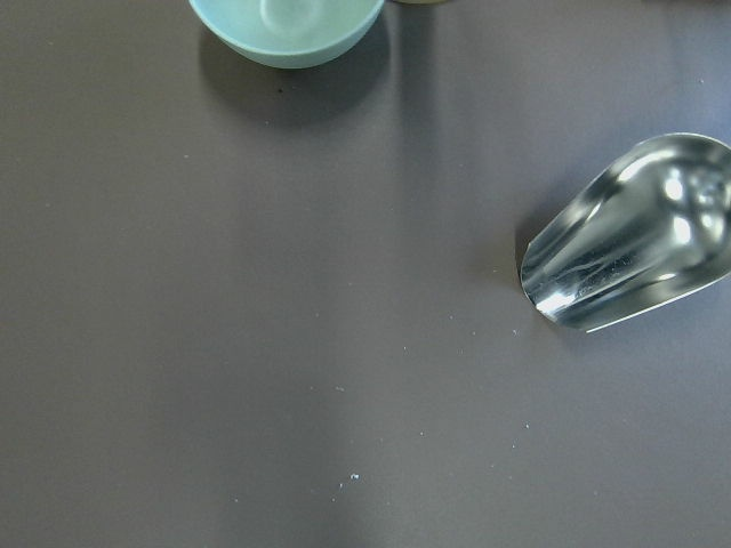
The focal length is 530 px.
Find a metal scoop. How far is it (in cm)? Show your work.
Pixel: (641, 240)
Edges: (606, 168), (661, 305)
Size in the image = sqrt((661 - 606)^2 + (305 - 168)^2) = 148 px
True size ≈ 9.2 cm
Depth = focal length * true size / size in the image = 530 * 9.2 / 148 = 32.9 cm
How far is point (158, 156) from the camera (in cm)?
36.7
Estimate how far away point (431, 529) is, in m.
0.343
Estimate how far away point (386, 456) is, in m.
0.347
